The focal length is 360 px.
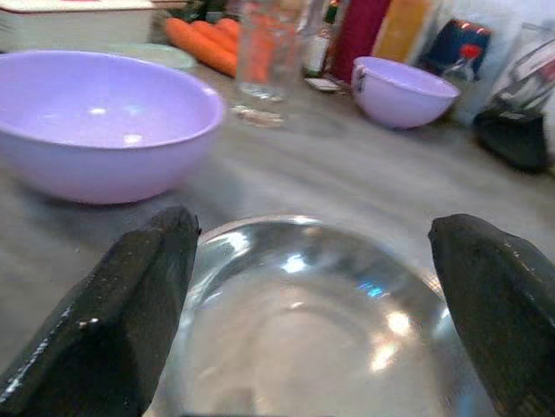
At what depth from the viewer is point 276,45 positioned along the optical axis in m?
0.336

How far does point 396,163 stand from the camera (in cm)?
37.1

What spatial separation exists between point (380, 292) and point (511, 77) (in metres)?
0.456

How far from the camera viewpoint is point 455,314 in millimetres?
86

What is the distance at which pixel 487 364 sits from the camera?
73 millimetres

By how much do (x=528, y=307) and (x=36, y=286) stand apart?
190mm

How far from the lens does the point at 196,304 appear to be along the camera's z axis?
0.169m

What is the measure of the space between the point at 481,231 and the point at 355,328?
0.355 ft

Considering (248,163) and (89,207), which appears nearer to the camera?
(89,207)

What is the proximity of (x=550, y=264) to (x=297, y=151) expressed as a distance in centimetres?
28.2

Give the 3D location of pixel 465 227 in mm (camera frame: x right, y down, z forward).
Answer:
(45, 5, 85)

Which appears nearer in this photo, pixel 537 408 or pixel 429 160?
pixel 537 408

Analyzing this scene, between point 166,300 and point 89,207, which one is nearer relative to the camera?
point 166,300

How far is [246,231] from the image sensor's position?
187 mm

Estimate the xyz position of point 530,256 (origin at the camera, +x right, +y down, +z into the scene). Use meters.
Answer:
(0.050, 0.009, 0.071)

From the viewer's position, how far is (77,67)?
252mm

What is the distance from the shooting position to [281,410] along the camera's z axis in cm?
14.4

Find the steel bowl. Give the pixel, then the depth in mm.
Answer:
[306, 336], 170 mm
